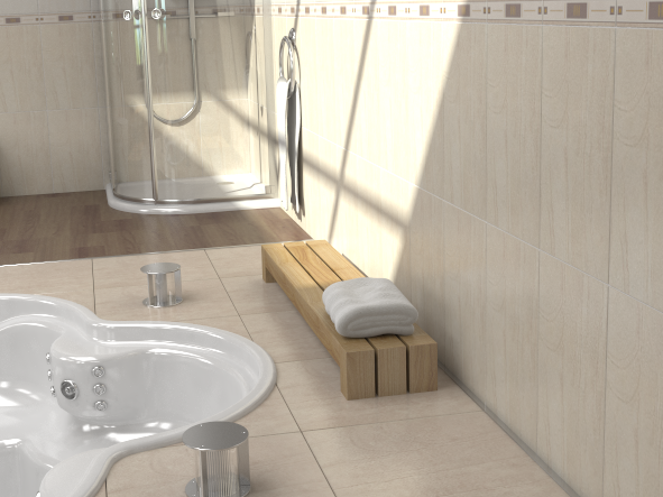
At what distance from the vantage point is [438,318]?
3.02 m

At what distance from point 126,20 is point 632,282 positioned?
3.74 m

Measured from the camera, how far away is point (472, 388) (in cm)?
279

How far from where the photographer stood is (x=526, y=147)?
2319mm

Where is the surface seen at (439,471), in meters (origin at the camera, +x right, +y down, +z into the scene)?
(0.25, 0.51, 2.35)

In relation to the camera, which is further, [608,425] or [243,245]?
[243,245]

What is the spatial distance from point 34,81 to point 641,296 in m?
4.58

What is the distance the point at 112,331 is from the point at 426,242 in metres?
1.13

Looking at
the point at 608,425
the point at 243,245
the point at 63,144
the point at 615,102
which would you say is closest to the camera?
the point at 615,102

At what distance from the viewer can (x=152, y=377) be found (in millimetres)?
3354

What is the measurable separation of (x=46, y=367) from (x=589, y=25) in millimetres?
2463

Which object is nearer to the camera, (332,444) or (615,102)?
(615,102)

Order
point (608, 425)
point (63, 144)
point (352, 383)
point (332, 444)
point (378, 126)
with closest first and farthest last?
point (608, 425) < point (332, 444) < point (352, 383) < point (378, 126) < point (63, 144)

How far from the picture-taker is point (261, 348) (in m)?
3.12

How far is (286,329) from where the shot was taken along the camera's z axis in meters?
3.35

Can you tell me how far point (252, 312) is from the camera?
354 centimetres

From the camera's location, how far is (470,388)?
2809mm

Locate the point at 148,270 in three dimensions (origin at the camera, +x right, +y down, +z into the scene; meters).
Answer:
(-0.67, 0.08, 3.61)

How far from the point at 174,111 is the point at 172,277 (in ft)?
5.56

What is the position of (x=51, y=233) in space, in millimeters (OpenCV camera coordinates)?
(-1384, -71, 4828)

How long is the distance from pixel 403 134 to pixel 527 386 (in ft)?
3.41

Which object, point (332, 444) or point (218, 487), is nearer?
point (218, 487)

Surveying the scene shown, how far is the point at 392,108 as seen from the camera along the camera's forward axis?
10.7 ft
